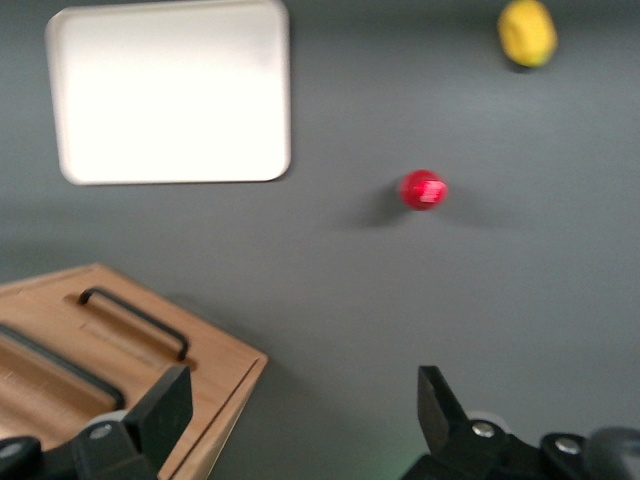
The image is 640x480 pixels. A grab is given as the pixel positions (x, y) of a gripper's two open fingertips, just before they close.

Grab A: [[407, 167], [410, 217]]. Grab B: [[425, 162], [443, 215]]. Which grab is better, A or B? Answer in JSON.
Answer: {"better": "B", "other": "slips"}

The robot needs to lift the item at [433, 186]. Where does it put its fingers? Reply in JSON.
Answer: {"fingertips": [[421, 168], [423, 218]]}

